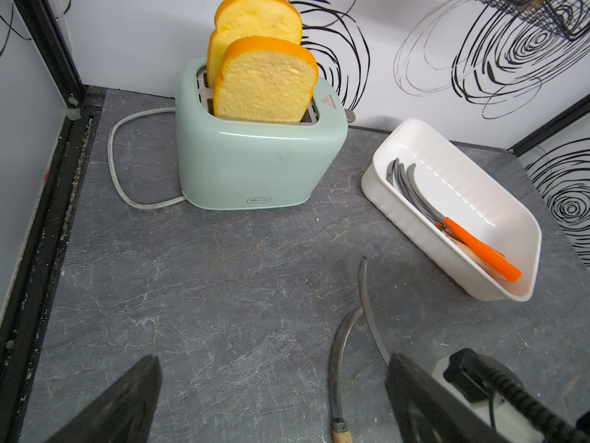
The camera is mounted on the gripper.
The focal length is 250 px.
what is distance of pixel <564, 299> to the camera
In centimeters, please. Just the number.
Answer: 61
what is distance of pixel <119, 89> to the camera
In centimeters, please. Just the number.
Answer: 43
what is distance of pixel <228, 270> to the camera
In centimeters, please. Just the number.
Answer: 36
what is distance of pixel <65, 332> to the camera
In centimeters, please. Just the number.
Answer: 26
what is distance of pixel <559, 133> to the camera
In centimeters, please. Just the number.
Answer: 79
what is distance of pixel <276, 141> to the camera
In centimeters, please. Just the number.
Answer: 29
